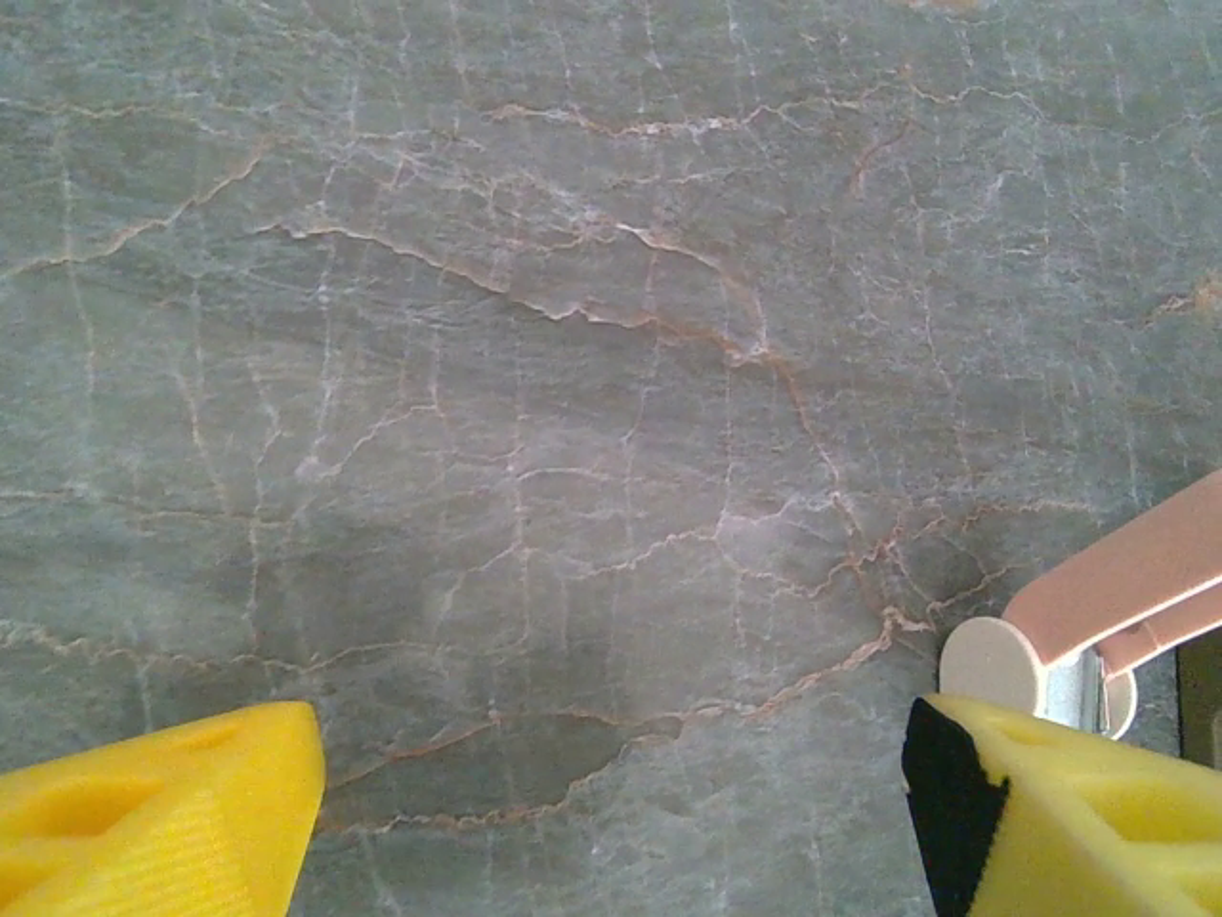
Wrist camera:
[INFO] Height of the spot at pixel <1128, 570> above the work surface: 0.044 m
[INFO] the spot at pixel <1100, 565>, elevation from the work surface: 0.038 m
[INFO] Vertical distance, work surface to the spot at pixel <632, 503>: 0.000 m
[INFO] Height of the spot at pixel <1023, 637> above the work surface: 0.022 m
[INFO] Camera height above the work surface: 0.138 m
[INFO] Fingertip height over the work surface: 0.046 m
